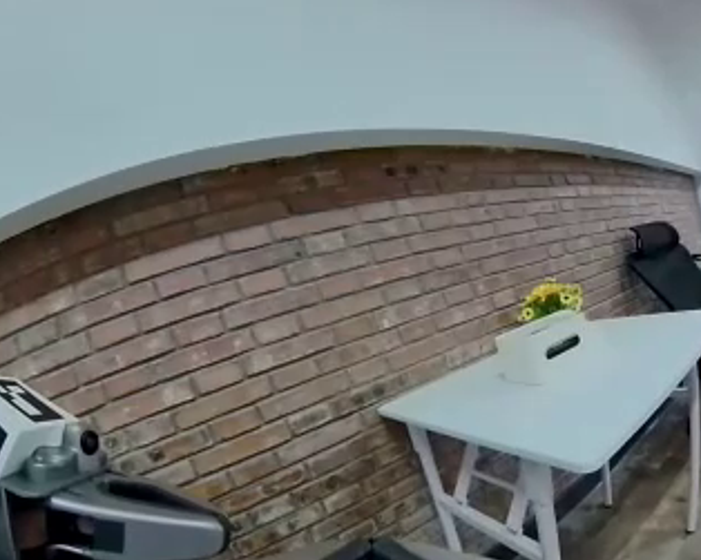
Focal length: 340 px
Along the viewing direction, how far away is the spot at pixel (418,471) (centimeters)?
82.2cm

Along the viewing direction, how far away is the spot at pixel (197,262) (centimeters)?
79.1cm

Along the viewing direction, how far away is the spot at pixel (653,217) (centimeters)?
168.6cm

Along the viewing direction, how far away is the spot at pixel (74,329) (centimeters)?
66.1cm

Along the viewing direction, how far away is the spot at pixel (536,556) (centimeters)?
39.5cm

